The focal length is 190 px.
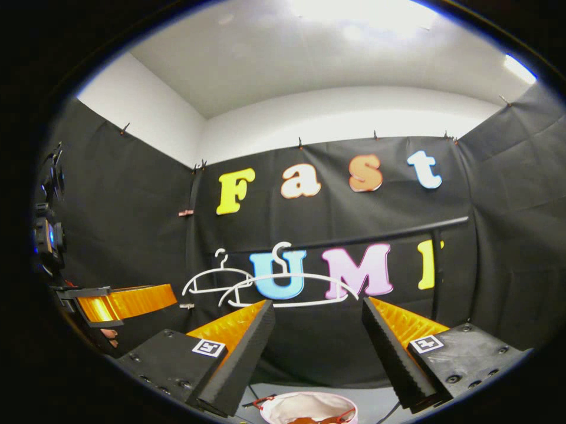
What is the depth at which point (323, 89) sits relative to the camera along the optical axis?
178.2 centimetres

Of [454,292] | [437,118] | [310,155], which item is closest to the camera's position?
[454,292]

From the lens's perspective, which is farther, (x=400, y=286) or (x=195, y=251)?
(x=195, y=251)

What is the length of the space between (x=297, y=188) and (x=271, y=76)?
5.686 feet

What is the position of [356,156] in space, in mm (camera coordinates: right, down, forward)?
(418, -372, 988)

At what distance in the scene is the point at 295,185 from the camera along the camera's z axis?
3.426ft

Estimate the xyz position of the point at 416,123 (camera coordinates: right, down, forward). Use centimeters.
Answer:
(127.2, -103.6, 132.0)

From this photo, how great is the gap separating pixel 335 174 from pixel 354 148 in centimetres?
24.2

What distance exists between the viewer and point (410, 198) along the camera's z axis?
81.8cm

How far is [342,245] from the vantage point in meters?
0.870

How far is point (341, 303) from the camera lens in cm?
78.4

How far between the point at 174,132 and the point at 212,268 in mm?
1692

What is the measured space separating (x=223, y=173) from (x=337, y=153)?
2.515 ft

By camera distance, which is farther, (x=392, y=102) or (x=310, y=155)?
(x=392, y=102)

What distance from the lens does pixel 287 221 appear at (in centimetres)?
99.5

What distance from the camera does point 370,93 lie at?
1582 mm

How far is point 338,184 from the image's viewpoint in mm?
971

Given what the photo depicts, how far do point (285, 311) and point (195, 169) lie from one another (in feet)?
4.182

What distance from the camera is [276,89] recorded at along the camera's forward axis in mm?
1839

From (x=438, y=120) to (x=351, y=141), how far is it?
1374mm

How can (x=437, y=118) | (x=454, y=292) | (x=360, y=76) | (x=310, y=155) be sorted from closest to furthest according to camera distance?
(x=454, y=292)
(x=310, y=155)
(x=437, y=118)
(x=360, y=76)

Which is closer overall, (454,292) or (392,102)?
(454,292)

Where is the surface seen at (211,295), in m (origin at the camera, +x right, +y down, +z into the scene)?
(-0.465, 0.570, 1.001)
